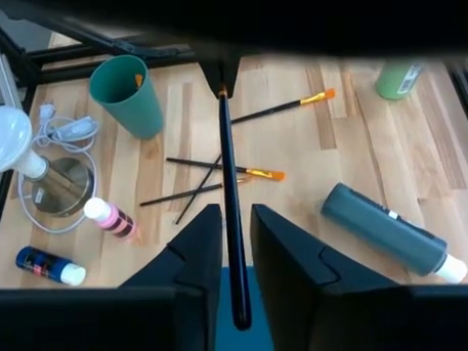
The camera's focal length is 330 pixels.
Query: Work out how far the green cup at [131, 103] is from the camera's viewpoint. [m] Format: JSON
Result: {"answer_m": 0.467}
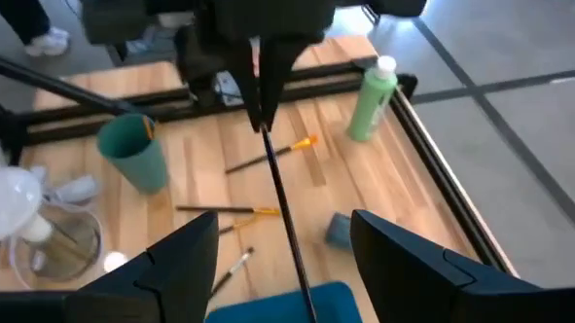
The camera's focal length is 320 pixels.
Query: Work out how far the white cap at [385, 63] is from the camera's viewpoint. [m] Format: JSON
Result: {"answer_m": 0.472}
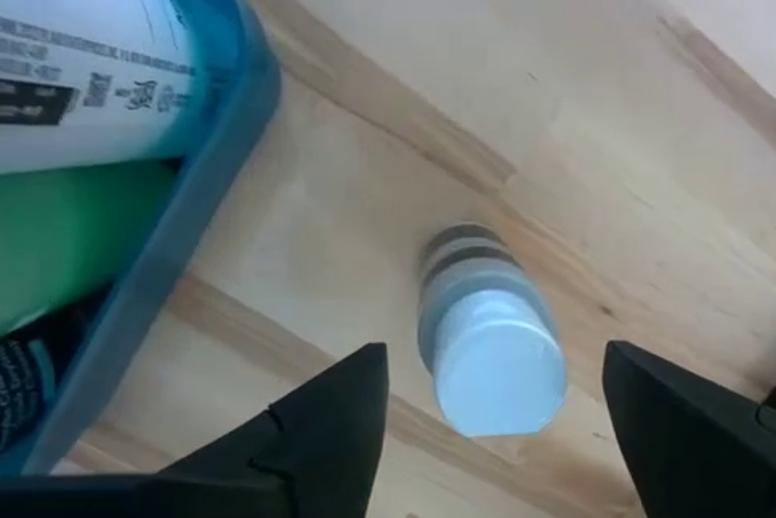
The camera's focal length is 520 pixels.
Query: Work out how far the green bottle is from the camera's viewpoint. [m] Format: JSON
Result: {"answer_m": 0.115}
